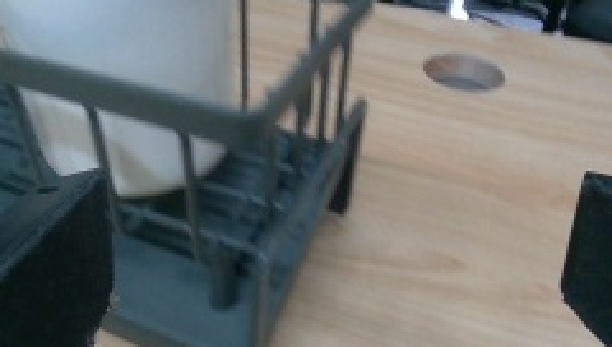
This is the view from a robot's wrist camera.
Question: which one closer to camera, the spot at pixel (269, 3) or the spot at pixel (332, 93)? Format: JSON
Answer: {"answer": "spot at pixel (332, 93)"}

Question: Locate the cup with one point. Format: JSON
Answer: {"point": [105, 11]}

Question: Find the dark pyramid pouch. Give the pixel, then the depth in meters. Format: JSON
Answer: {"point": null, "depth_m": null}

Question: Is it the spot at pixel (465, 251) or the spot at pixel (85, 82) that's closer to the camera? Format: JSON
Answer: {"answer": "spot at pixel (85, 82)"}

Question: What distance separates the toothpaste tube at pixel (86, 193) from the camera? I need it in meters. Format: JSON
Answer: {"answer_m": null}

